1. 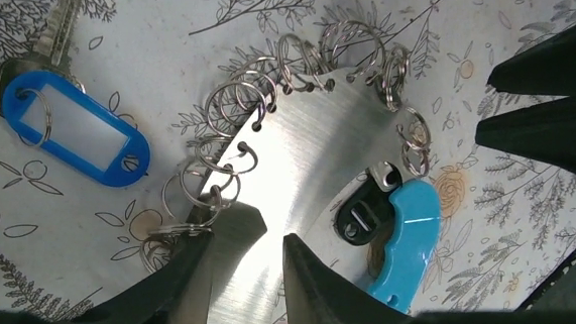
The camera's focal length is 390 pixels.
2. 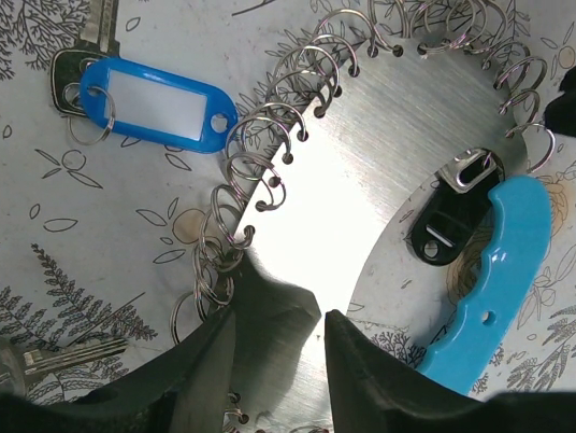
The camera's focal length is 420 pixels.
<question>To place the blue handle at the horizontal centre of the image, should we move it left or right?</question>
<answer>left</answer>
